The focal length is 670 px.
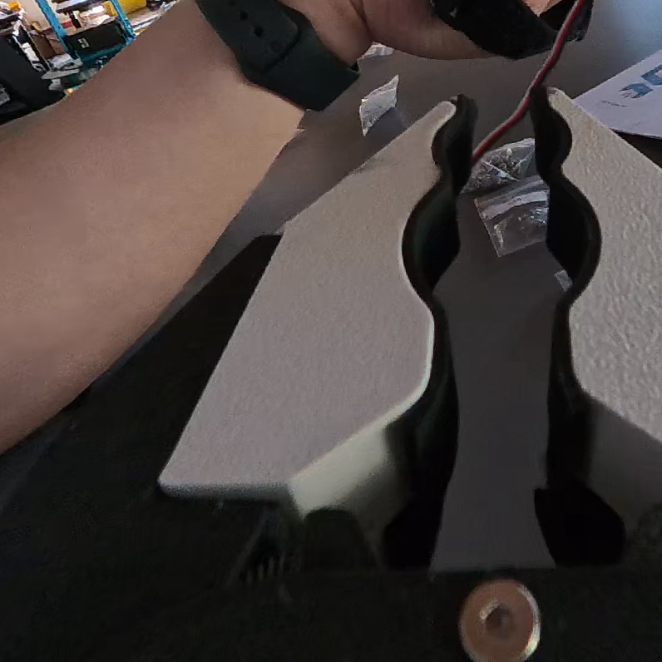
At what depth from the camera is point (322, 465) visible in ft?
0.24

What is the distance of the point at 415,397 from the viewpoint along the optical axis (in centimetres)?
7.6

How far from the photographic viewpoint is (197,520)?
73mm

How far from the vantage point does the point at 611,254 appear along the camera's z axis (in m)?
0.09

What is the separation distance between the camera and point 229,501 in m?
0.07

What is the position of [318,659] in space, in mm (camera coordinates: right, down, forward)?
(1, 22, 58)

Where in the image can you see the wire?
(572,17)

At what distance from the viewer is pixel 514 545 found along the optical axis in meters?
0.19

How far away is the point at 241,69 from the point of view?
0.24 metres

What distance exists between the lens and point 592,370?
2.87 inches

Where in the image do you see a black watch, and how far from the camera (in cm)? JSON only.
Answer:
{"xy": [270, 26], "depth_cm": 22.5}
